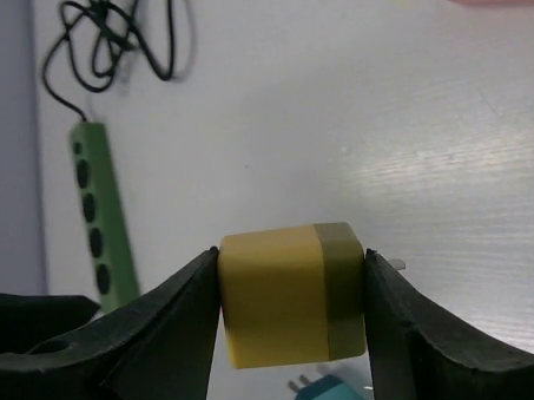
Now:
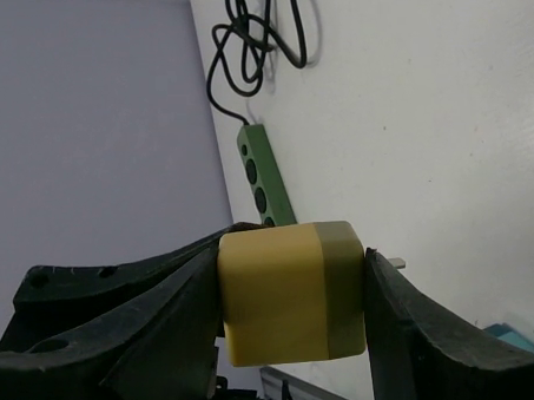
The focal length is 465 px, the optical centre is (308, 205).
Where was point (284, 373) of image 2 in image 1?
hidden
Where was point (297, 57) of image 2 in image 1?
[162, 66]
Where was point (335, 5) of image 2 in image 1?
[215, 28]
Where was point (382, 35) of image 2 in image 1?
[261, 75]
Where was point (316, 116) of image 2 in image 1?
[173, 133]
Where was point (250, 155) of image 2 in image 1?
[84, 155]
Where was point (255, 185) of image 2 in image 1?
[84, 190]
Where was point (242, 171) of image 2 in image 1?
[69, 172]
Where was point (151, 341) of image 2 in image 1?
on the gripper
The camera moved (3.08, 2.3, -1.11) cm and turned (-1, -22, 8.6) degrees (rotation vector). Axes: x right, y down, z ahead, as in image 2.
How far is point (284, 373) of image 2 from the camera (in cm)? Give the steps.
Same point in image 1: hidden, so can't triangulate
Depth by eye ≈ 74.6 cm
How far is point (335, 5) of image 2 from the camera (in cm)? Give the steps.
Same point in image 1: (215, 28)
Lens distortion: small
Corrected for the turn = (215, 28) rotated by (1, 22, -8.6) degrees = (369, 23)
Parallax in x = 369 - 335 = 34 px
Pixels from centre = 369 - 308 = 61 px
Depth = (focal length × move right - pixels from centre × move ahead) / parallax = (465 × 3.08 - 61 × (-1.11)) / 34 = (1432.2 - (-67.71)) / 34 = 1499.91 / 34 = 44.1 cm
